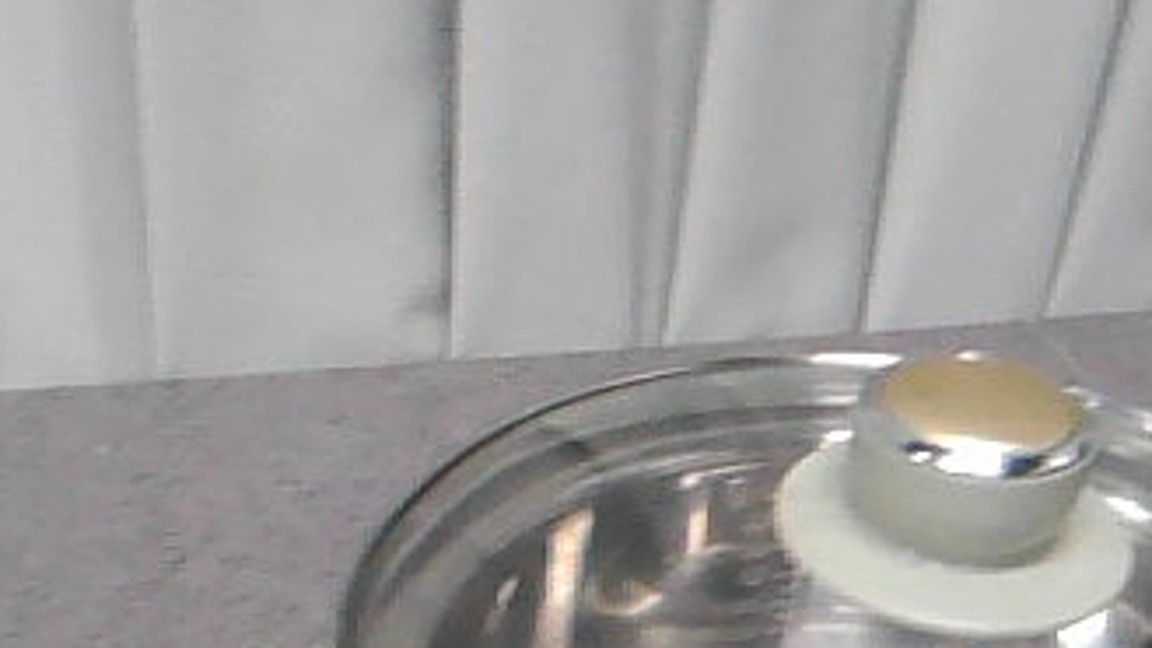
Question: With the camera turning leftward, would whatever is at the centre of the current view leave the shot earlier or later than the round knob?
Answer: later

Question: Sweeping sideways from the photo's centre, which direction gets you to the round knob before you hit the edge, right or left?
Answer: right

